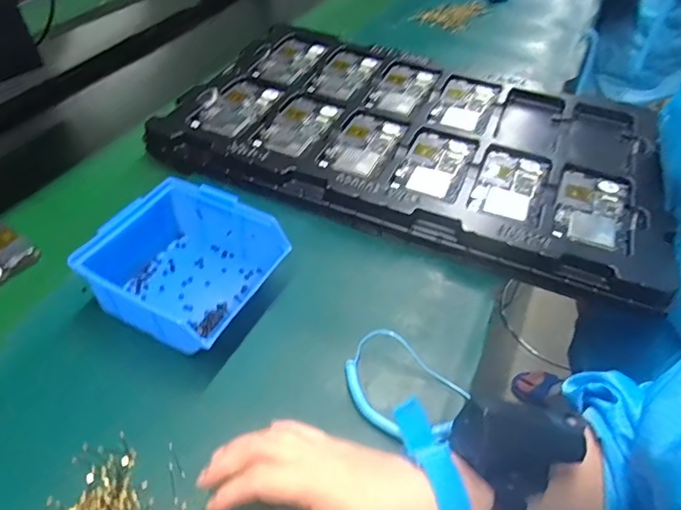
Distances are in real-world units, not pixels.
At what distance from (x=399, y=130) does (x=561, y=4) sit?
0.753 metres

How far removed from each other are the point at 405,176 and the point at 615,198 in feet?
0.738

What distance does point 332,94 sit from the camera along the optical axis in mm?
638

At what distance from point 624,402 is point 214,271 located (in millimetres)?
340

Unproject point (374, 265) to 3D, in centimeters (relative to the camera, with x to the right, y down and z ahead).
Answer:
(3.3, 1.0, 47.9)

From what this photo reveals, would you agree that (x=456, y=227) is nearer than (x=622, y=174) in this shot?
Yes

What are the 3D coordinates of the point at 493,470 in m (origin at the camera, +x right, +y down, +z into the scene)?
(0.086, 0.121, 0.277)

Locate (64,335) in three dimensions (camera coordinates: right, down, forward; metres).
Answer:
(-0.239, 0.069, 0.421)

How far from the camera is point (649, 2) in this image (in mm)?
1288

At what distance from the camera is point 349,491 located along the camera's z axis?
0.270m

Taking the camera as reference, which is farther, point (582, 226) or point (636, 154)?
point (636, 154)

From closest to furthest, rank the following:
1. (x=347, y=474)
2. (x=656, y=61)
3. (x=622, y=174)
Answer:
1. (x=347, y=474)
2. (x=622, y=174)
3. (x=656, y=61)

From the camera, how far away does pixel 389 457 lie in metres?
0.300

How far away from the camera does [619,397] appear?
1.053ft

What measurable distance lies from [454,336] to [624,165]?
331mm

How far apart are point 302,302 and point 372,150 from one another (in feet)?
0.676

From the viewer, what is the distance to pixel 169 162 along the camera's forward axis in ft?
1.789

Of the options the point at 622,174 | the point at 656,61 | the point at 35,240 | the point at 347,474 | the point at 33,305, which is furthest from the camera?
the point at 656,61

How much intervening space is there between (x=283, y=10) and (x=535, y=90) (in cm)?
120.5

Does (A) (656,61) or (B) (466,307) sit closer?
(B) (466,307)

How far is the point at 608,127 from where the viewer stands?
63.8cm

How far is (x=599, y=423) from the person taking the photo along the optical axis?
0.321m

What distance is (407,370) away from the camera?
408 millimetres
